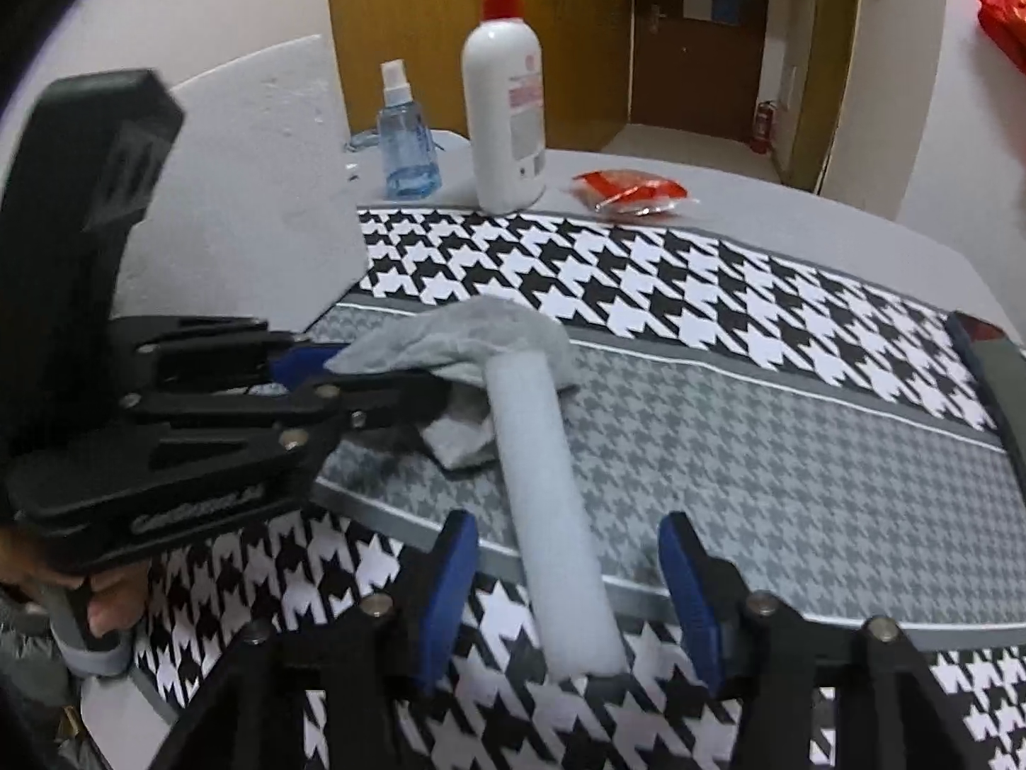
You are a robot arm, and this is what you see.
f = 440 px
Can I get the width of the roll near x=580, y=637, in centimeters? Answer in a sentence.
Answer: The breadth of the roll near x=580, y=637 is about 2.2 centimeters.
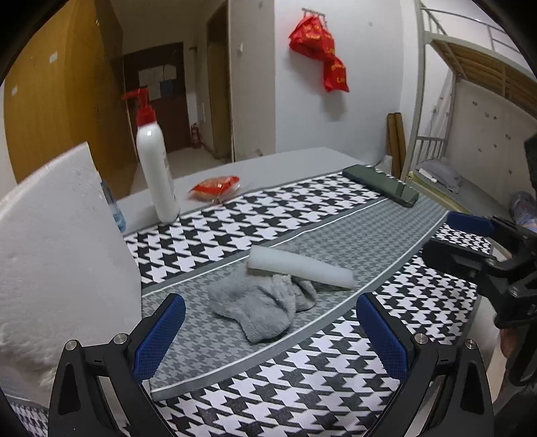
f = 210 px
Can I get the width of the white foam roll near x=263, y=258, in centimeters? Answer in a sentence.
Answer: The breadth of the white foam roll near x=263, y=258 is about 2.0 centimeters.
